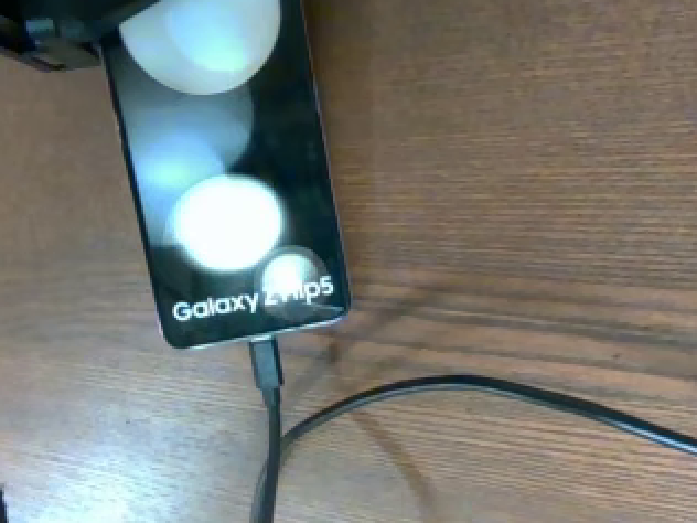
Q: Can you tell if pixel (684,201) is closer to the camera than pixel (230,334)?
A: Yes.
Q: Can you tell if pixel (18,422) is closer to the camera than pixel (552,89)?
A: No.
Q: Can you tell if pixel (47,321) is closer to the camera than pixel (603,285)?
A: No.
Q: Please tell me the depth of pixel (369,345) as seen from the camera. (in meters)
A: Approx. 0.273 metres.
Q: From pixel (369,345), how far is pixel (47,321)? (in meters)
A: Approx. 0.182 metres.
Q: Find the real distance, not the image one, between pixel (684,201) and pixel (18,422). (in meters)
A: Approx. 0.339 metres.
